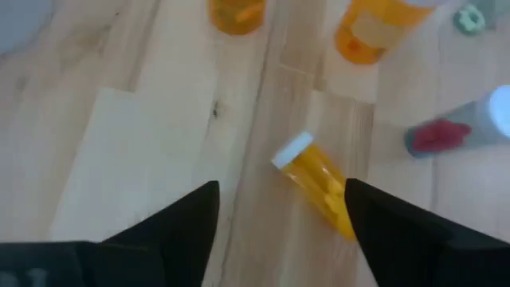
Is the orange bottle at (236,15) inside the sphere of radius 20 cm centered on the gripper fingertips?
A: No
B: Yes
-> B
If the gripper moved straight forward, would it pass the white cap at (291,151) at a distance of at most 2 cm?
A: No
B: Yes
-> B
